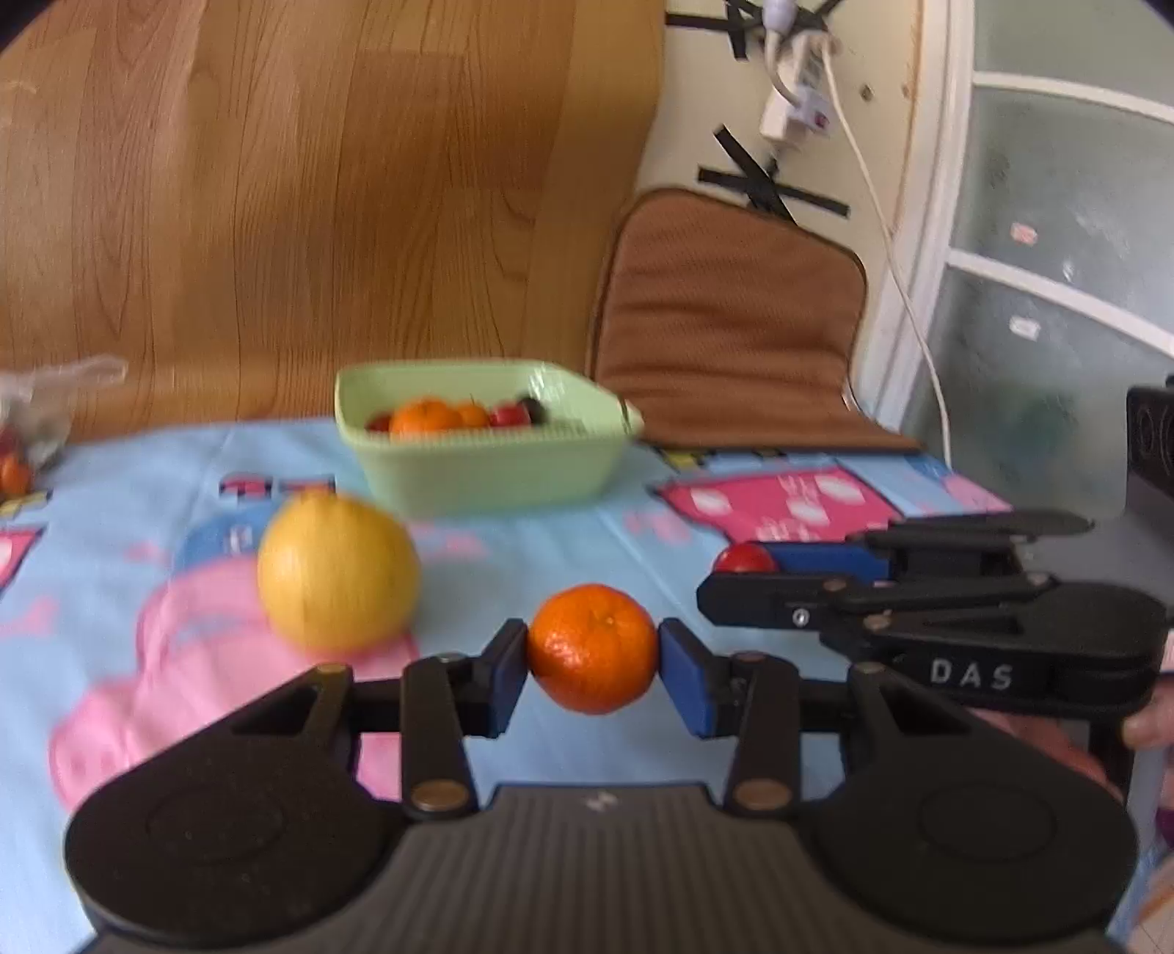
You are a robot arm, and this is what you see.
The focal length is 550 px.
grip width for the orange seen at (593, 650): 3.0 centimeters
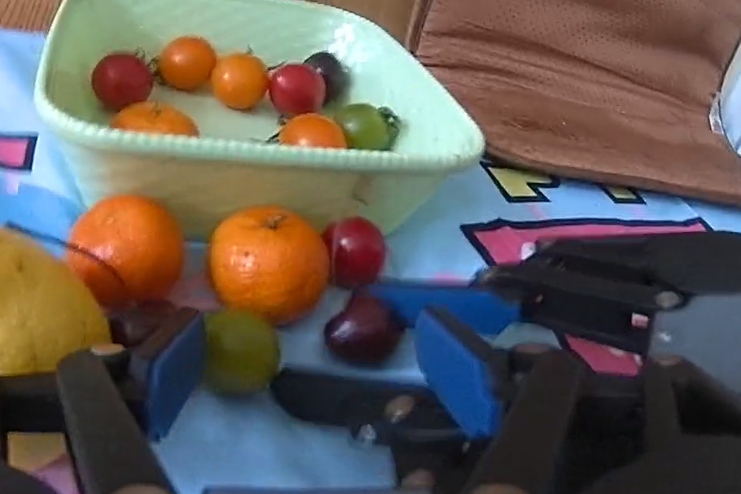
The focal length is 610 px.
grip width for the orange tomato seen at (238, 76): 2.5 centimeters
